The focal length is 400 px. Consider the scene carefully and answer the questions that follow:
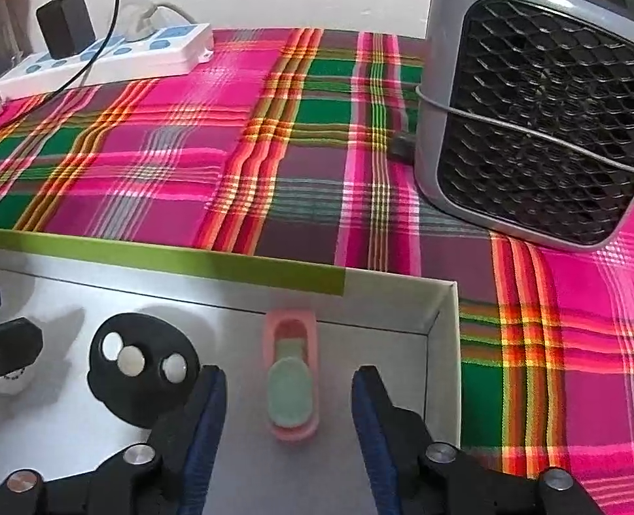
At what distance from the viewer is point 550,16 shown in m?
0.106

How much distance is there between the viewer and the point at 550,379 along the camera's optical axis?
141 millimetres

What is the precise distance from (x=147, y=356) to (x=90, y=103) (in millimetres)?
275

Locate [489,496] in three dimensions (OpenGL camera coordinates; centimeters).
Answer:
(3.4, -4.5, -6.3)

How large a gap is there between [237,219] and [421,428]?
139 mm

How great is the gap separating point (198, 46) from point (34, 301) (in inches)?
10.58

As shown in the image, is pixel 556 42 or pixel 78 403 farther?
pixel 78 403

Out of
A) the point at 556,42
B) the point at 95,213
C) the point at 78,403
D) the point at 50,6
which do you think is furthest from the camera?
the point at 50,6

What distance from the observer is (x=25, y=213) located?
0.671 ft

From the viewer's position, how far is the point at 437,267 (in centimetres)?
17.8

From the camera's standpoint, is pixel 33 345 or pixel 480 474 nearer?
pixel 480 474

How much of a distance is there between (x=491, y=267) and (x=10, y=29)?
655 mm

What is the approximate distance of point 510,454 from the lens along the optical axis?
0.405ft

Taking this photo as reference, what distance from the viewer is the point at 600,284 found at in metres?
0.172

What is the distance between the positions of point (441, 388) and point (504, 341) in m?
0.052

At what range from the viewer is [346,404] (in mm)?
137

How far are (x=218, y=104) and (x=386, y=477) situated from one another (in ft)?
0.878

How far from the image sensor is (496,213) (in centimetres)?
17.2

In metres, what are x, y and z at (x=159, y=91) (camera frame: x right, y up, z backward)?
(-0.127, 0.138, -0.293)

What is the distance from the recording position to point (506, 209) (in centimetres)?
16.8

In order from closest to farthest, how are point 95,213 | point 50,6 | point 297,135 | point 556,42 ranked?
1. point 556,42
2. point 95,213
3. point 297,135
4. point 50,6

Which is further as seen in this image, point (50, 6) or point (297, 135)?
point (50, 6)

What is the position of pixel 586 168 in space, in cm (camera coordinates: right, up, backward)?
(11.4, 3.8, -13.9)
